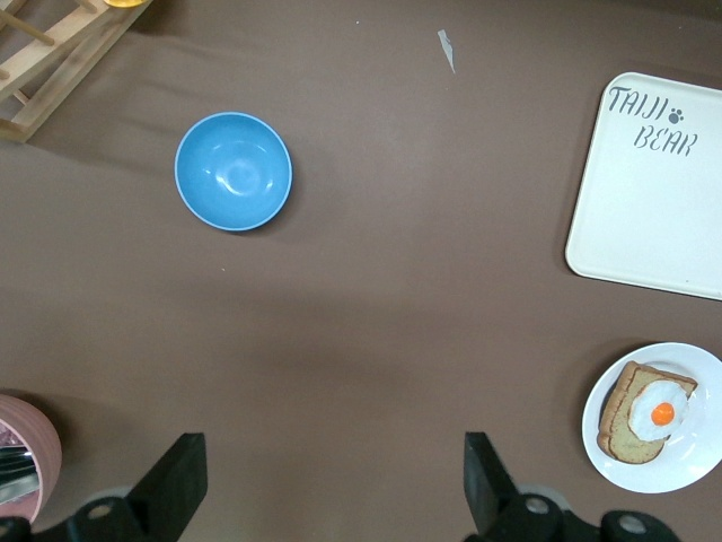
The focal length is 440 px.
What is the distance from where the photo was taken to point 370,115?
0.547m

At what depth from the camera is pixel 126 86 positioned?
0.530 m

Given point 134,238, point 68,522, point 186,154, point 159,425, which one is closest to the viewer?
point 68,522

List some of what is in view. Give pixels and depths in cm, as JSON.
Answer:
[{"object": "plate", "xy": [677, 479], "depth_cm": 61.1}]

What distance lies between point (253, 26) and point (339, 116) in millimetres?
147

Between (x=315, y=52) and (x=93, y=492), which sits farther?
(x=93, y=492)

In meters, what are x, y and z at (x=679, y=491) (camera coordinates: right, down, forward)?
(0.467, 0.320, 0.644)

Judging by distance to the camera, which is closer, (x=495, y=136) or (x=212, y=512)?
(x=495, y=136)

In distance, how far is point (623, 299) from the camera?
0.598 m

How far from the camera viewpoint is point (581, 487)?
2.089ft

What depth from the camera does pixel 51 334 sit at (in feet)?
1.873

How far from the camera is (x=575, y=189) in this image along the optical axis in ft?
1.879

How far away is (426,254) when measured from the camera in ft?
1.893

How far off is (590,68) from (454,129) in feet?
0.622

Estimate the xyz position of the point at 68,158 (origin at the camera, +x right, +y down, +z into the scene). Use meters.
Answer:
(-0.370, -0.146, 0.539)

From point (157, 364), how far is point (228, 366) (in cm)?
9.5

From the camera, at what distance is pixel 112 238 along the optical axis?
55.6cm

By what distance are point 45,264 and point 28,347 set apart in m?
0.114
